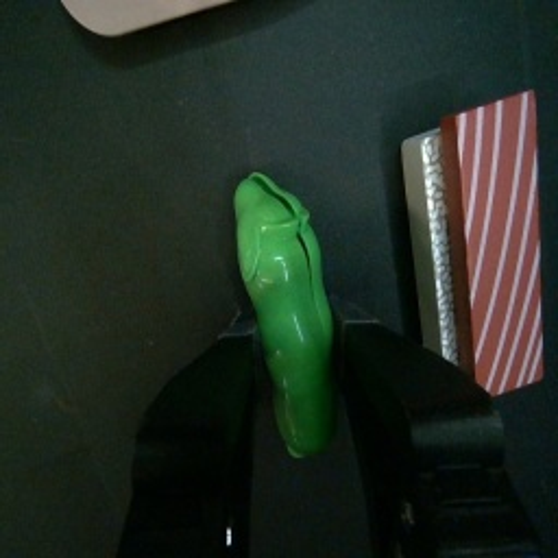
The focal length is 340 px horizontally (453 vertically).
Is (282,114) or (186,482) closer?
(186,482)

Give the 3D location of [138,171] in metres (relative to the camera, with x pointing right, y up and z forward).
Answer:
(-0.057, 0.032, 0.137)

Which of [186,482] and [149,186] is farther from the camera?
[149,186]

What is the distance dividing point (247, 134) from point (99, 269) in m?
0.07

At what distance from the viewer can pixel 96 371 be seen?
14.9 centimetres

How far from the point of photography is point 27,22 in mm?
128

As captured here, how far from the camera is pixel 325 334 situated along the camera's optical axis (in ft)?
0.39

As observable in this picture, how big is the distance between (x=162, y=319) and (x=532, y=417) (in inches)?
6.81

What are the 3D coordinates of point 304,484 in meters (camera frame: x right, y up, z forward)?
(0.011, -0.073, 0.160)

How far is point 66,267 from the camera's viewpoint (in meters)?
0.14

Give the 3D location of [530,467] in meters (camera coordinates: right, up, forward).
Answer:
(0.120, -0.069, 0.163)

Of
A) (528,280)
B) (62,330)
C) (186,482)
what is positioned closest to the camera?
(186,482)

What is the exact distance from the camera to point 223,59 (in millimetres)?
132

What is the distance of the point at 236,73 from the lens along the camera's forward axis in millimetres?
132

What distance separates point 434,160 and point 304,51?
5.8cm

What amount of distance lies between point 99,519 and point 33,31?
0.519 feet

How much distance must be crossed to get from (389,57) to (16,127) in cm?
14.8

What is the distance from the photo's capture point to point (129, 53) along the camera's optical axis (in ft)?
0.43

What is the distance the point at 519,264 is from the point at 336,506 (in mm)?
112

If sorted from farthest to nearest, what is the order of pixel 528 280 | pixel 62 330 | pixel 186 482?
pixel 62 330, pixel 528 280, pixel 186 482

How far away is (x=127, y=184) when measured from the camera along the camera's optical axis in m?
0.14

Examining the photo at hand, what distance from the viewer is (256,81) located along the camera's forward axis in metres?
0.13
